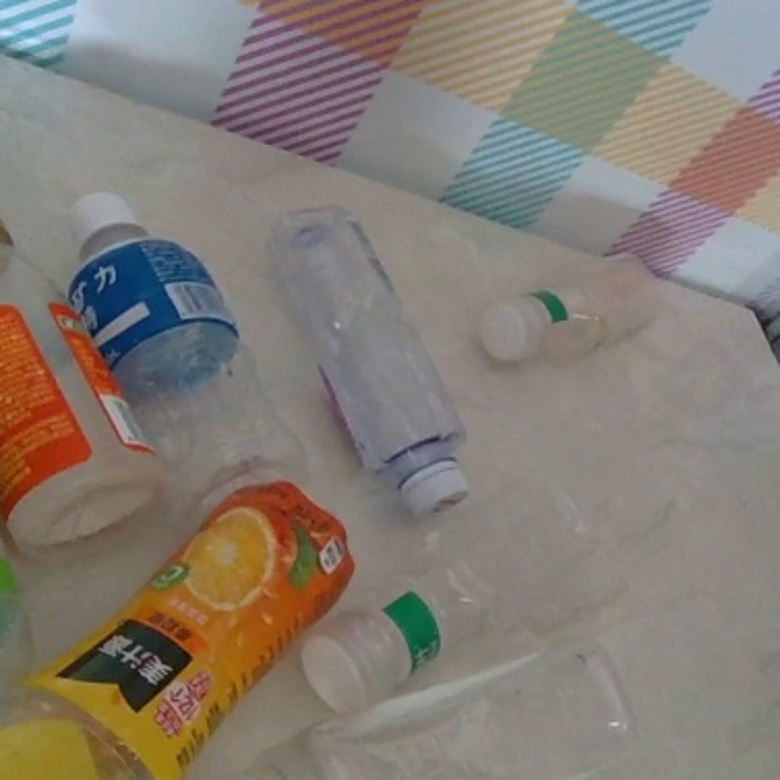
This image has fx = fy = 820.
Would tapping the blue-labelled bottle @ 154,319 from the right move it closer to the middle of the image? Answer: no
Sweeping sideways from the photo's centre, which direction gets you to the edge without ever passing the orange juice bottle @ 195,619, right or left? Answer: right
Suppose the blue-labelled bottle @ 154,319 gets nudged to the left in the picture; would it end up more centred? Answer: no
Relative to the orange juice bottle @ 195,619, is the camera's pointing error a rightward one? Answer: yes
